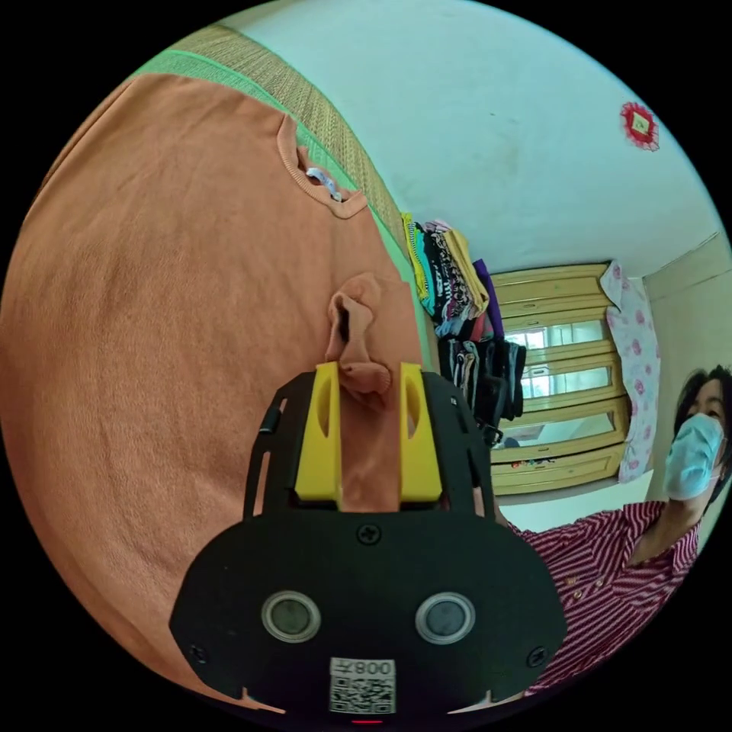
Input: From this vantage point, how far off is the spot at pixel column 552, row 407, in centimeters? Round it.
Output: 114 cm from the camera.
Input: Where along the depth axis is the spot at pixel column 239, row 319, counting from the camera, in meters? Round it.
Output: Close to 0.11 m.
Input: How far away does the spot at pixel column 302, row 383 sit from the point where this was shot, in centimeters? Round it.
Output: It's roughly 10 cm from the lens.
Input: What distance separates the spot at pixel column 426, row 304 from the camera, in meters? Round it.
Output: That's 0.67 m.
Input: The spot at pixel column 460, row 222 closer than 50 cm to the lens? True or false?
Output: False.
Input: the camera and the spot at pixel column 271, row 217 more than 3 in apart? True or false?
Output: True.
